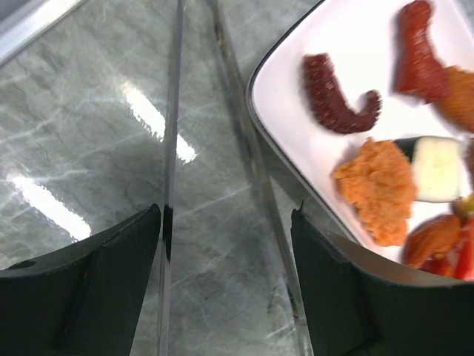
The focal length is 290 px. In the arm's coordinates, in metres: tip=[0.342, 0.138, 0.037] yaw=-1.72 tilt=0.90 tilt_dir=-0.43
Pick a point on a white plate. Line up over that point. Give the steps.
White plate: at (300, 153)
Where the gripper would land: (212, 208)
Offset right in the image ~ 0.044 m
Offset up in the image ~ 0.033 m
Image right, in the arm's axes = (cos(yaw), sin(yaw)) = (cos(-1.72), sin(-1.72)) = (-0.149, -0.989)
Image up, in the arm's axes = (-sin(yaw), cos(yaw)) = (0.989, -0.149)
Move = offset right * image right + offset up * image up = 0.044 * (-0.149, -0.989) + 0.033 * (0.989, -0.149) = (0.026, -0.048) m
Target = tip + move = (0.342, 0.138) + (0.026, -0.048) = (0.368, 0.090) m
Distance to move = sqrt(0.026**2 + (-0.048)**2) = 0.055 m
Lined up to begin with (within 0.02 m)? 0.055 >= 0.02, so no
